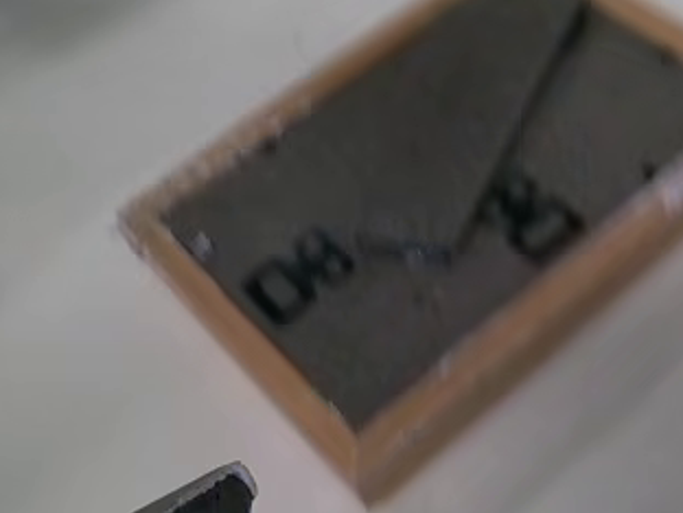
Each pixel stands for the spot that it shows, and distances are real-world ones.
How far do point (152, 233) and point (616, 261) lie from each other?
12.7cm

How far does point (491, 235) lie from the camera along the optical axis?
22.3cm

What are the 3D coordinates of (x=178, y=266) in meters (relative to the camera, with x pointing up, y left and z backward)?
(-0.003, 0.043, -0.239)

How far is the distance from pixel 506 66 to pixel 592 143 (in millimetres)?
37

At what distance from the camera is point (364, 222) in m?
0.233

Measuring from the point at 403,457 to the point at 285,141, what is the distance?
0.337 feet

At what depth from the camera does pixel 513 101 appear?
0.242 metres

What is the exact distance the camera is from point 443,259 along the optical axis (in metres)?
0.223

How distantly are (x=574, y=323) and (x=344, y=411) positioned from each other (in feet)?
0.206

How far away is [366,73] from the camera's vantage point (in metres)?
0.267

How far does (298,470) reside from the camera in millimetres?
217

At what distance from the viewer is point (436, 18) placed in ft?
0.897

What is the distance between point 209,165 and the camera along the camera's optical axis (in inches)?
10.22

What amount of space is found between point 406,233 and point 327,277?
23 millimetres

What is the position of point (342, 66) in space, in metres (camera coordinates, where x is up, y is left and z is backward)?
(0.057, -0.001, -0.272)

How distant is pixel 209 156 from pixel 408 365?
94 mm

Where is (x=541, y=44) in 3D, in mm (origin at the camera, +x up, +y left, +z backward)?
(61, -58, -254)

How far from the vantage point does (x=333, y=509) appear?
0.686ft
